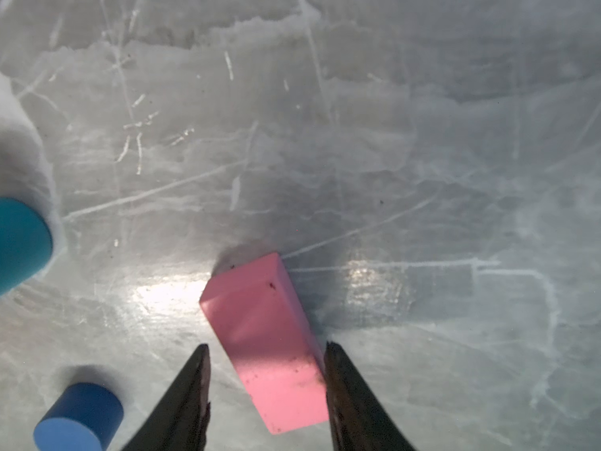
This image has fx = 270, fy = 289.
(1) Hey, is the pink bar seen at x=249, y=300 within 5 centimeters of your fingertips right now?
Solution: Yes.
